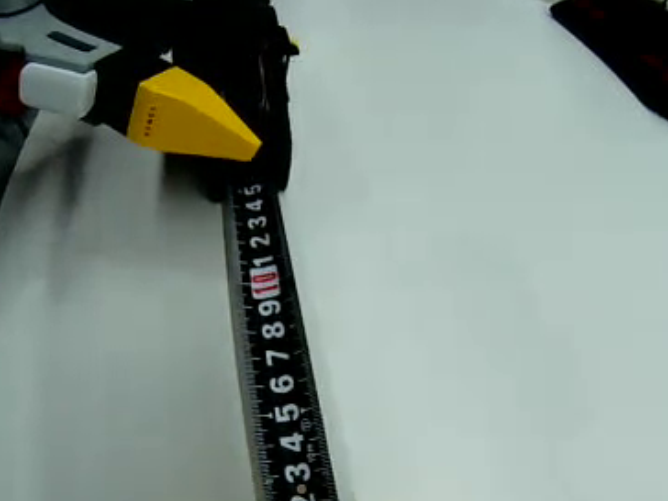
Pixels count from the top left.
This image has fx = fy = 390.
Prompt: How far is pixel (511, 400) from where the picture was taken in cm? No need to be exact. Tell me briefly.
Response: In camera coordinates, pixel (511, 400) has a depth of 14 centimetres.

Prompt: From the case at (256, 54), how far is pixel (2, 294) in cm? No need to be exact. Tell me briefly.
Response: The actual distance between the case at (256, 54) and pixel (2, 294) is close to 18 centimetres.

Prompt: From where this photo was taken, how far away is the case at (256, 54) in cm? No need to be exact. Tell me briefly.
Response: The range from the camera to the case at (256, 54) is 15 centimetres.

